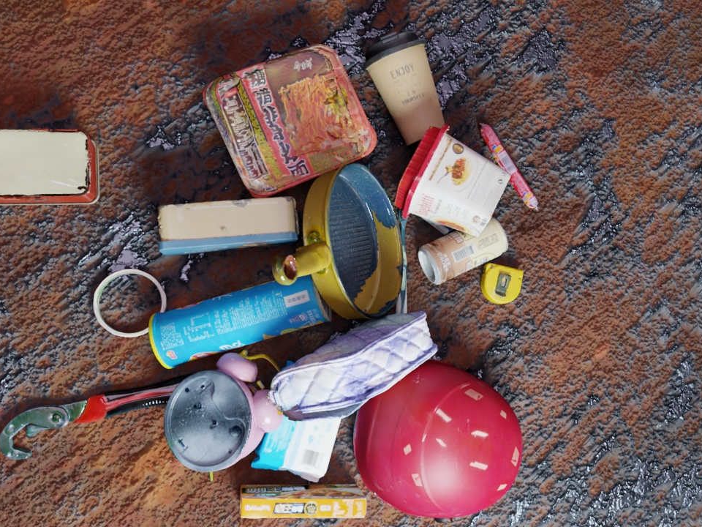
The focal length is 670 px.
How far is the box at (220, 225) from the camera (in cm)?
84.9
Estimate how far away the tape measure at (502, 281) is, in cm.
96.2
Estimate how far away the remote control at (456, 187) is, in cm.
96.1
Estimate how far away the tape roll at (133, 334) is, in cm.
84.8
